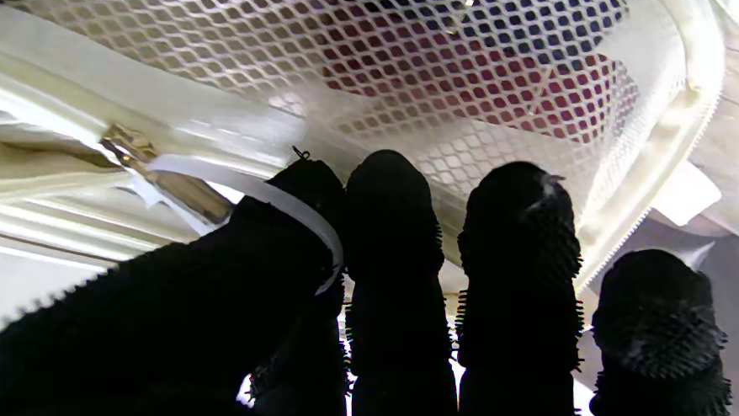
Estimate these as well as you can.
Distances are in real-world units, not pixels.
Based on this photo, what's the distance between pixel <564, 16> and pixel <734, 176>?
~26.1 cm
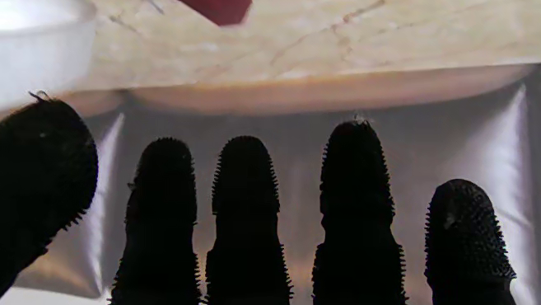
Based on this photo, what's the distance between pixel <108, 122> and pixel <106, 132>?
~1.1 cm
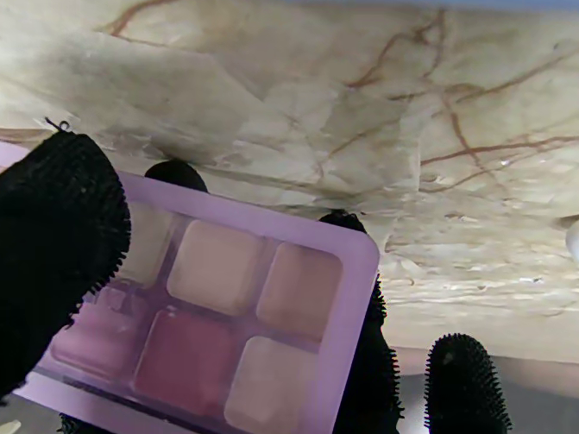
Based on this photo, what's the distance between pixel <430, 219> and pixel <456, 305>?
~11.7 cm
